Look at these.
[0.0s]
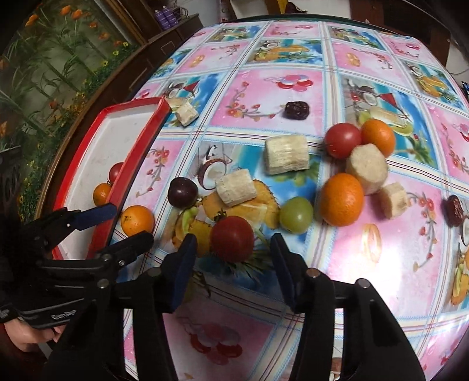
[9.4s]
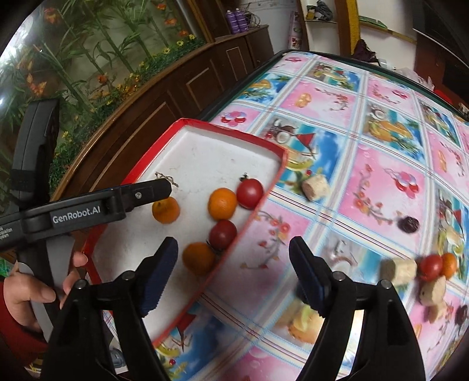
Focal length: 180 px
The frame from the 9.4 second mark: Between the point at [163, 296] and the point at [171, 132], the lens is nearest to the point at [163, 296].
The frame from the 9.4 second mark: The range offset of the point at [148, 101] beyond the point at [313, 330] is 652 mm.
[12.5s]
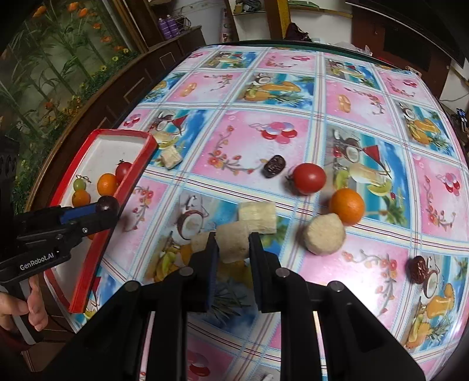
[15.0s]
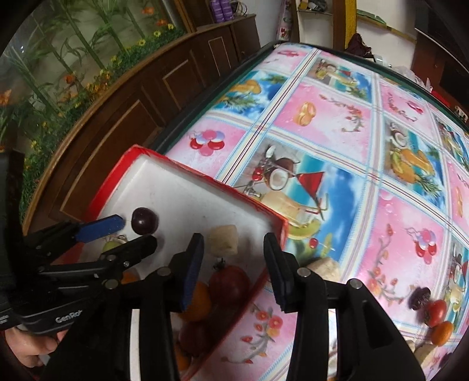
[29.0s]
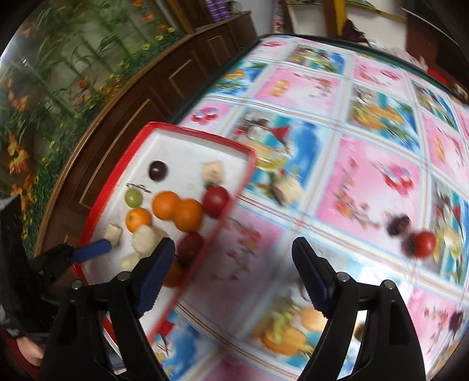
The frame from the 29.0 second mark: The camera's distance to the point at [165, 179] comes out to 235 mm.
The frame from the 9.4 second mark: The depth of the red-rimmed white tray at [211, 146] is 267 mm.
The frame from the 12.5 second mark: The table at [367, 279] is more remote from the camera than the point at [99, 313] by 75 mm.
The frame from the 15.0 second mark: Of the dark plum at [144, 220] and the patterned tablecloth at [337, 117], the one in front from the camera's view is the dark plum.
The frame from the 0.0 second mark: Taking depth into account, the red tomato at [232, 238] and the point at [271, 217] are 39 mm apart.
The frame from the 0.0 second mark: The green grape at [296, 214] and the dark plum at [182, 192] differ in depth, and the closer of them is the green grape.
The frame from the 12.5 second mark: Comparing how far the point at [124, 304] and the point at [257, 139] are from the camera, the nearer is the point at [124, 304].
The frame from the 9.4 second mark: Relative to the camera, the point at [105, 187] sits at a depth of 746 mm.
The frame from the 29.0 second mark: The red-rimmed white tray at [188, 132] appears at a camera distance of 228 mm.
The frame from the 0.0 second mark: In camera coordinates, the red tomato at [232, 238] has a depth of 113 mm.
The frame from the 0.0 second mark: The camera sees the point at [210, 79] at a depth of 241 mm.
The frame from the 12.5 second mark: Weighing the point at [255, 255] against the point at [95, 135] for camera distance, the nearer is the point at [255, 255].
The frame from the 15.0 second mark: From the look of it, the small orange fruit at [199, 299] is 111 mm from the camera.
